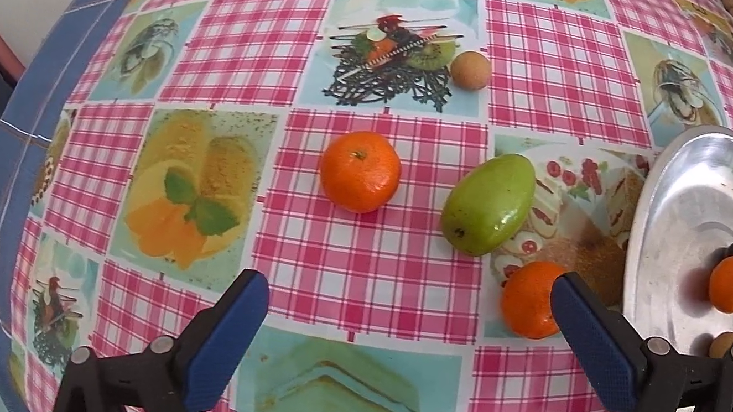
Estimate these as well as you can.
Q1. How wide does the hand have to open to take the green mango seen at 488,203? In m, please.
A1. 0.035 m

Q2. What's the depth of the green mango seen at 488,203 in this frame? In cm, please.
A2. 14.7 cm

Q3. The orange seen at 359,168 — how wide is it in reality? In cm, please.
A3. 3.9 cm

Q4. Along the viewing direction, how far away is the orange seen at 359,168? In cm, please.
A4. 15.4 cm

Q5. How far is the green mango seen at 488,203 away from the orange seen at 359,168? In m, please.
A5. 0.060 m

